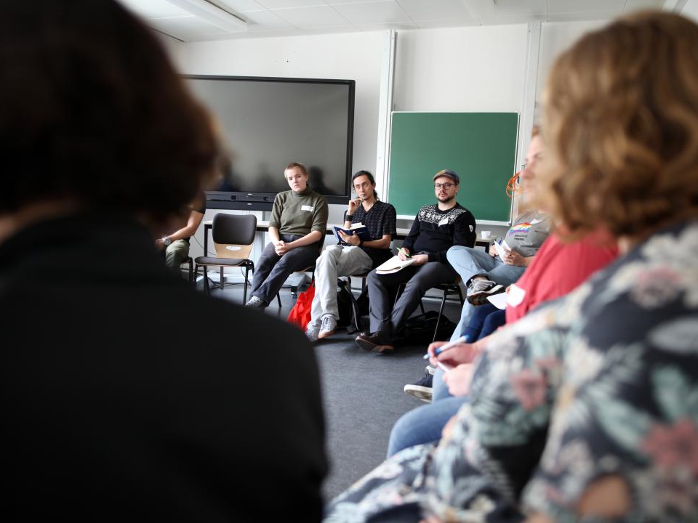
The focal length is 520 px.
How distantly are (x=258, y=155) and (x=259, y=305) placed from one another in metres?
2.14

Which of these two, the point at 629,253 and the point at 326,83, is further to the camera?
the point at 326,83

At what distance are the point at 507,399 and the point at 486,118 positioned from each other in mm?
4794

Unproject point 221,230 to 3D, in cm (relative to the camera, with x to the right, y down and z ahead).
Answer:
(-121, -29, 495)

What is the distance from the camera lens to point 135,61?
48cm

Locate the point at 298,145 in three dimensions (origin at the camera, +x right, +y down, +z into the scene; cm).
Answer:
(-53, -123, 548)

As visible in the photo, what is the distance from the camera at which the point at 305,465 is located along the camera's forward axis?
1.65 feet

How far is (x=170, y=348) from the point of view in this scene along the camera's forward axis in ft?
1.48

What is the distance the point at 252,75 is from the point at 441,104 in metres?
2.21

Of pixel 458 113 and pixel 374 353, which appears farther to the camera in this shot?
pixel 458 113

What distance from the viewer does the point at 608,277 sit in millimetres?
546

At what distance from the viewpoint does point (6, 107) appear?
42cm

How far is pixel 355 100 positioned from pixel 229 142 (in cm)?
522

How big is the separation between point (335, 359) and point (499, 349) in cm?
274

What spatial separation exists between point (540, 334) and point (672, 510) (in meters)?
0.21

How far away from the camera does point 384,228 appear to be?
4236mm

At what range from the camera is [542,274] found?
131 cm

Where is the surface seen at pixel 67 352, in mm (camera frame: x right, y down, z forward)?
(-221, 72, 411)

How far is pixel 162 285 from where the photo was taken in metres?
0.49

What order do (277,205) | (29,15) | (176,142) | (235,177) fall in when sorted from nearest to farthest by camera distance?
1. (29,15)
2. (176,142)
3. (277,205)
4. (235,177)

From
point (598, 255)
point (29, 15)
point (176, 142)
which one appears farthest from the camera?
point (598, 255)

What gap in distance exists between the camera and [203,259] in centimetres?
457
